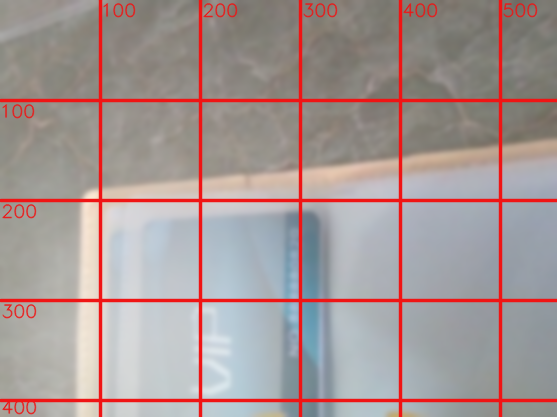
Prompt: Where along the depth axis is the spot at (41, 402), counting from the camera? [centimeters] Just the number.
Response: 18.2

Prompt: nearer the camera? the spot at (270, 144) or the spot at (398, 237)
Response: spot at (398, 237)

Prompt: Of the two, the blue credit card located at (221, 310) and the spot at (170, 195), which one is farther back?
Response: spot at (170, 195)

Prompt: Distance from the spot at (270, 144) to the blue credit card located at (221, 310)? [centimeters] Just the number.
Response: 4.3

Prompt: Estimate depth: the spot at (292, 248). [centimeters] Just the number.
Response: 11.8

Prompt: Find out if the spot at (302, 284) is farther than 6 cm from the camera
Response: yes

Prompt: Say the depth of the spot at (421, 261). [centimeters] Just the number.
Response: 10.4

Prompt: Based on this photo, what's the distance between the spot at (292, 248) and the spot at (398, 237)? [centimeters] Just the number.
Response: 2.4

